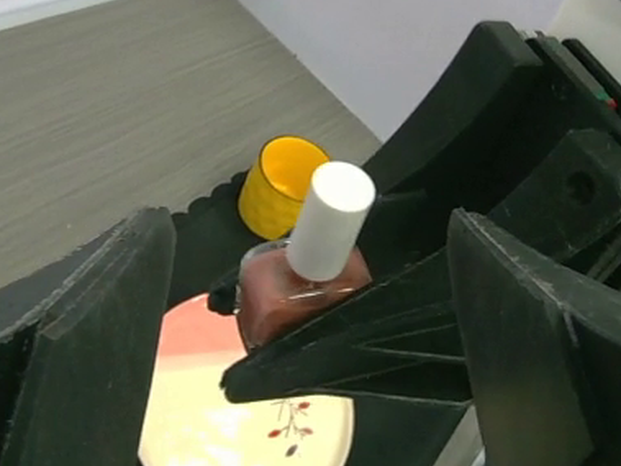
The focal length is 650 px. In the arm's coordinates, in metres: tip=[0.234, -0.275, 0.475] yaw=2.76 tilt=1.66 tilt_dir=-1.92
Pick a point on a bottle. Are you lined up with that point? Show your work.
Bottle: at (292, 278)
Spot straight below the gripper: (263, 298)
Offset right in the image ≈ 0.006 m
Offset up in the image ≈ 0.004 m
Image right, in the arm's axes = (cos(yaw), sin(yaw)) = (cos(2.76), sin(2.76)) = (-0.928, 0.372)
Image up, in the arm's axes = (-sin(yaw), cos(yaw)) = (-0.372, -0.928)
Move = offset right × image right + offset up × image up = 0.006 × (-0.928, 0.372) + 0.004 × (-0.372, -0.928) = (-0.007, -0.001) m
Goal = tip + move = (0.234, -0.275) + (-0.007, -0.001) = (0.227, -0.276) m
Length of the move = √((-0.007)² + (-0.001)²) = 0.007 m
Lined up (within 0.02 m)? 0.007 < 0.02, so yes
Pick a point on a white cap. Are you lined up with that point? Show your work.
White cap: at (343, 192)
Spot straight below the gripper: (263, 298)
Offset right in the image ≈ 0.007 m
Offset up in the image ≈ 0.007 m
Image right, in the arm's axes = (cos(yaw), sin(yaw)) = (cos(2.76), sin(2.76)) = (-0.928, 0.372)
Image up, in the arm's axes = (-sin(yaw), cos(yaw)) = (-0.372, -0.928)
Move = offset right × image right + offset up × image up = 0.007 × (-0.928, 0.372) + 0.007 × (-0.372, -0.928) = (-0.009, -0.004) m
Goal = tip + move = (0.234, -0.275) + (-0.009, -0.004) = (0.225, -0.279) m
Length of the move = √((-0.009)² + (-0.004)²) = 0.010 m
Lined up (within 0.02 m)? 0.010 < 0.02, so yes
